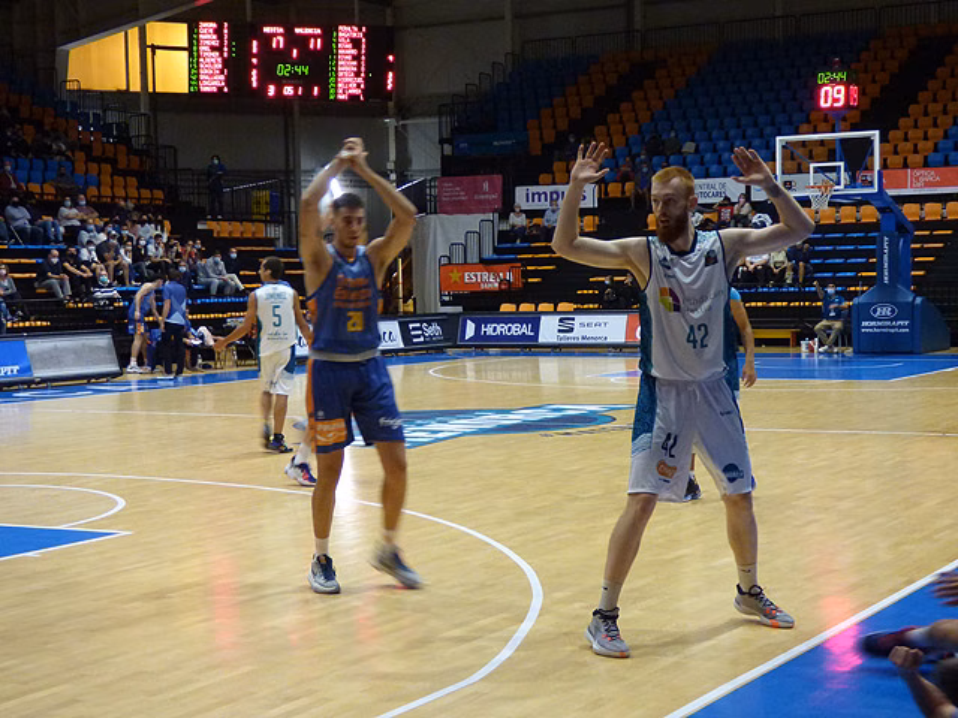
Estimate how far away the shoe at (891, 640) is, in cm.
708.0
